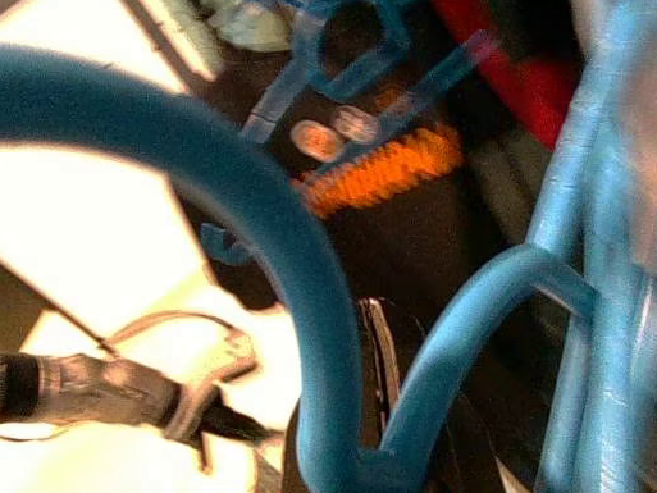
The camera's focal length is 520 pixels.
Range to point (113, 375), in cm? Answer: Somewhere near 40.5 cm.
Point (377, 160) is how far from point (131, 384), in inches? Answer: Roughly 12.1 in.
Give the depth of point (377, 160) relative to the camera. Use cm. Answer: Estimated at 52.3 cm.
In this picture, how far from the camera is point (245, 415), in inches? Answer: Its depth is about 18.9 in.
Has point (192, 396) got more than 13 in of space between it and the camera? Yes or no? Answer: Yes.
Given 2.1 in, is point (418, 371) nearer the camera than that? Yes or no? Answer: No.
